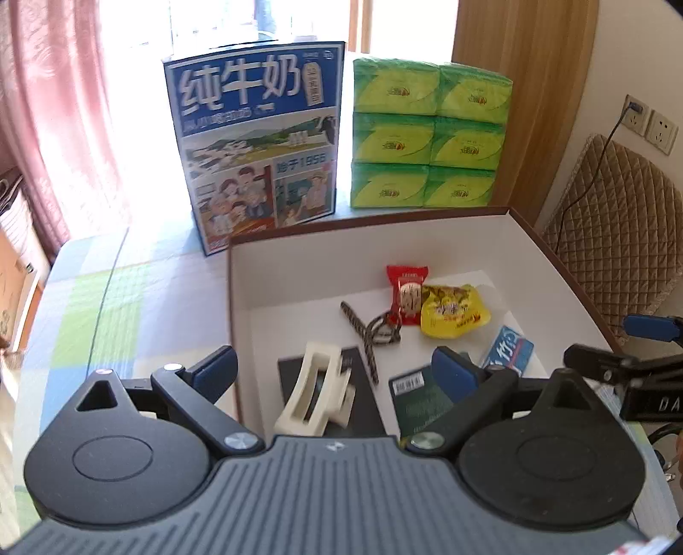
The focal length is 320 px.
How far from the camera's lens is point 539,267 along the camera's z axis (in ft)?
1.05

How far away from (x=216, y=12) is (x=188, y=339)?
1713 mm

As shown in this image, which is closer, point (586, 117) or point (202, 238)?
point (202, 238)

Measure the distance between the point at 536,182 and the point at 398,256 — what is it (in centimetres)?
68.0

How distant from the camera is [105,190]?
1.10m

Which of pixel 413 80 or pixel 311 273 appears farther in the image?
pixel 413 80

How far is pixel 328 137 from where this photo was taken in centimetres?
41.3

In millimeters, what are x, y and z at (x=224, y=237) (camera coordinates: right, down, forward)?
(-159, -50, 434)

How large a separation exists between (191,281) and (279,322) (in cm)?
14.5

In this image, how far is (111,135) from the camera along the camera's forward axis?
977 millimetres

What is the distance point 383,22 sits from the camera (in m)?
0.60

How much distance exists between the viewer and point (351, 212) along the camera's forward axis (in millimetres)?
523

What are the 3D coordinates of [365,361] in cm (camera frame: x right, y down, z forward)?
(3.2, 9.6, 33.4)

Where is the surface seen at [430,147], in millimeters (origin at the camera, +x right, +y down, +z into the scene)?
(150, -197, 462)

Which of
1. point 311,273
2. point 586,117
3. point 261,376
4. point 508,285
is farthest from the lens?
point 586,117

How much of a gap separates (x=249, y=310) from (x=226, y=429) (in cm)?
31.9

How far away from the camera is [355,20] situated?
656 millimetres

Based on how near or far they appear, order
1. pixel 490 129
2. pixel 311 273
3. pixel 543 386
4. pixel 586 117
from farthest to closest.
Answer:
pixel 586 117 > pixel 490 129 > pixel 311 273 > pixel 543 386

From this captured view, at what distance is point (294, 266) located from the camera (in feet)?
1.12

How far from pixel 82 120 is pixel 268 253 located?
1.25 m

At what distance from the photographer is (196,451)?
53 millimetres

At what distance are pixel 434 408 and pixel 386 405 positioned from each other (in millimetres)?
49

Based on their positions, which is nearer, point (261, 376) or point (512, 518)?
point (512, 518)
